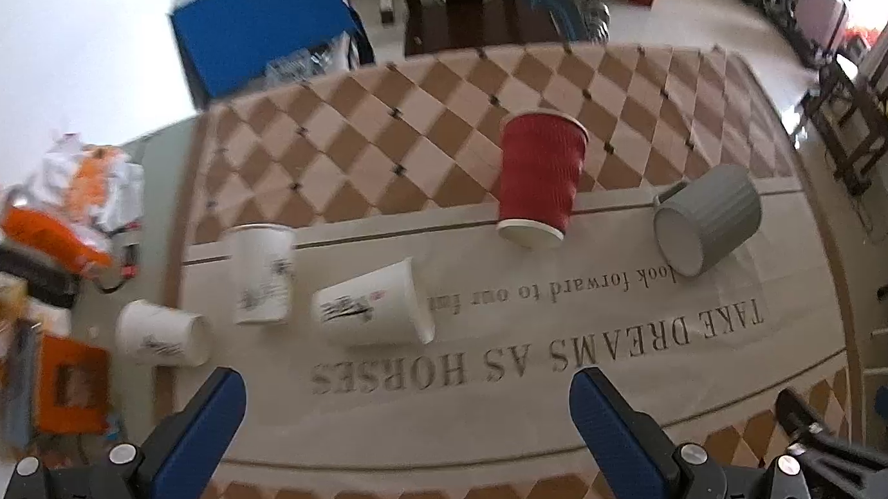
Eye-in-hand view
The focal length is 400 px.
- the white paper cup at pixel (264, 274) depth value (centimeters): 35
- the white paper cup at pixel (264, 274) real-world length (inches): 4
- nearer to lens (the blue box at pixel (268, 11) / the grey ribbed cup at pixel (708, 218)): grey ribbed cup
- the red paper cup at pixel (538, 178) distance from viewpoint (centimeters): 33
